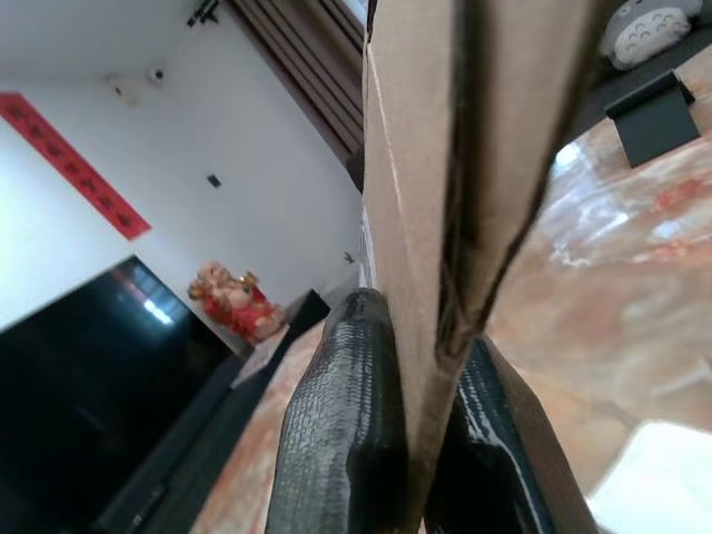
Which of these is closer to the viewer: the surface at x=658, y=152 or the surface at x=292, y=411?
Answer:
The nearer one is the surface at x=292, y=411.
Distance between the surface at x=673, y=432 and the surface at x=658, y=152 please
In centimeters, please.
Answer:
My estimate is 37.2cm.
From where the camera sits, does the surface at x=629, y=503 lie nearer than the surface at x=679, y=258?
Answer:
Yes.
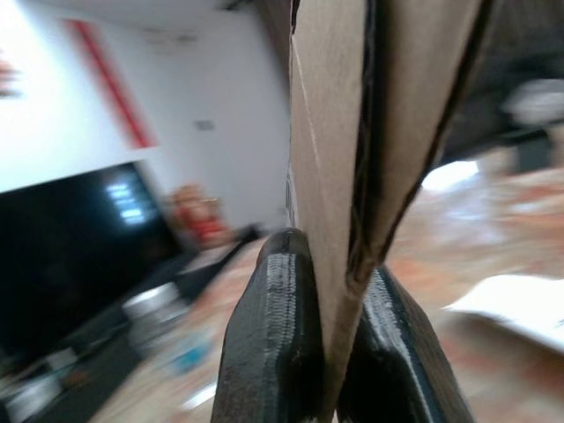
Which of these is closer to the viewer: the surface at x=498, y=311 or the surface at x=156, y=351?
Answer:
The nearer one is the surface at x=498, y=311.
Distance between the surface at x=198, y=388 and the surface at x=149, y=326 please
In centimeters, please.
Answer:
My estimate is 9.0cm.
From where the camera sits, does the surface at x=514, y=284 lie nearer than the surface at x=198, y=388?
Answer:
Yes.
